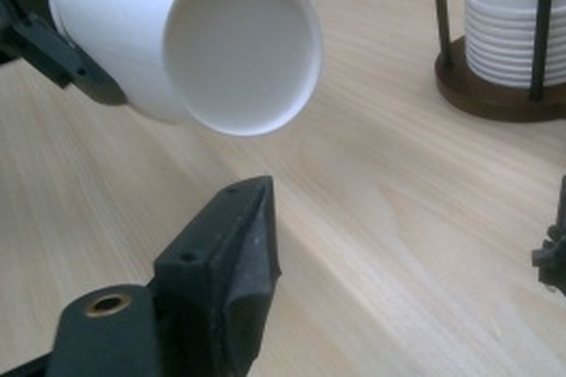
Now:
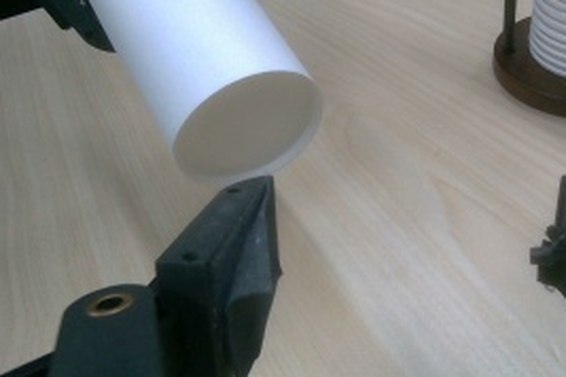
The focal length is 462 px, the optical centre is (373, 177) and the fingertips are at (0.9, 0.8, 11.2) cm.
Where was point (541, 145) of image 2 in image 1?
[482, 148]
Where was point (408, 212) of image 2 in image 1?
[358, 220]
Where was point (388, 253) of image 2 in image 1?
[339, 258]
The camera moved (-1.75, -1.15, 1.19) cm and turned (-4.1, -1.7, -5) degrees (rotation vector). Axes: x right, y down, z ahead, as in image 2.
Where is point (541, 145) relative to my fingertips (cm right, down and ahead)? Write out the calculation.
Same point in image 1: (482, 148)
Lens distortion: small
With the camera's turn undone = (482, 148) rotated by (4.1, 1.7, 5) degrees = (501, 125)
Disparity in x = 501 - 541 = -40 px
Pixels from centre = 501 - 373 = 128 px
Depth = (focal length * move right - pixels from centre * move ahead) / disparity = (462 * (-1.75) - 128 * 1.19) / (-40) = (-808.5 - 152.32) / (-40) = -960.82 / (-40) = 24.0 cm
Right of the camera = (x - centre x) * depth / focal length = (541 - 373) * 24.0 / 462 = 8.7 cm
Down from the camera = (y - centre y) * depth / focal length = (145 - 177) * 24.0 / 462 = -1.7 cm
Offset = (right, down, depth) - fingertips = (8.7, -1.7, 24.0) - (0.9, 0.8, 11.2) = (7.8, -2.5, 12.8) cm
Between the fingers? no
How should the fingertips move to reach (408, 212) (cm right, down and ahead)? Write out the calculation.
Same point in image 1: (358, 220)
Lens distortion: small
With the camera's turn undone = (358, 220) rotated by (4.1, 1.7, 5) degrees = (369, 186)
Disparity in x = 369 - 408 = -39 px
Pixels from centre = 369 - 373 = -4 px
Depth = (focal length * move right - pixels from centre * move ahead) / disparity = (462 * (-1.75) - (-4) * 1.19) / (-39) = (-808.5 - (-4.76)) / (-39) = -803.74 / (-39) = 20.6 cm
Right of the camera = (x - centre x) * depth / focal length = (408 - 373) * 20.6 / 462 = 1.6 cm
Down from the camera = (y - centre y) * depth / focal length = (212 - 177) * 20.6 / 462 = 1.6 cm
Offset = (right, down, depth) - fingertips = (1.6, 1.6, 20.6) - (0.9, 0.8, 11.2) = (0.7, 0.8, 9.4) cm
Between the fingers? no
